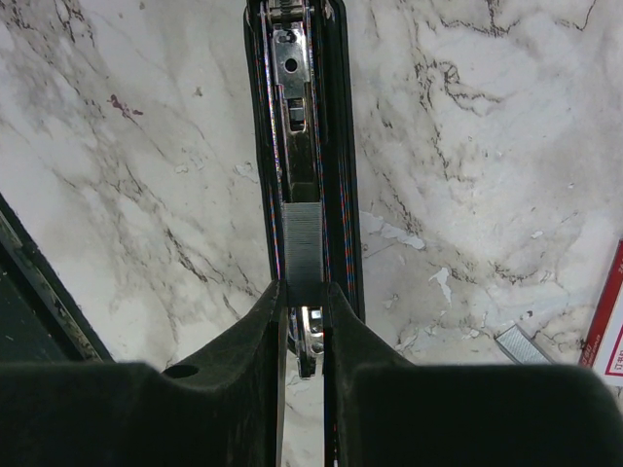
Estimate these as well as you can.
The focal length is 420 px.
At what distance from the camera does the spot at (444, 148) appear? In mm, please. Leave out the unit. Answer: 168
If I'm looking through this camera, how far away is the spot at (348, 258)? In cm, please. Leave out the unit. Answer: 17
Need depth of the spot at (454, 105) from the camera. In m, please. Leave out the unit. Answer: 0.16
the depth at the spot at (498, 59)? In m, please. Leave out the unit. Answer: 0.15
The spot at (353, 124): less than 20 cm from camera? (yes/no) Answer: Yes
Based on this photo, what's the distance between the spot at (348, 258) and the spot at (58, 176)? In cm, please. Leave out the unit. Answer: 13
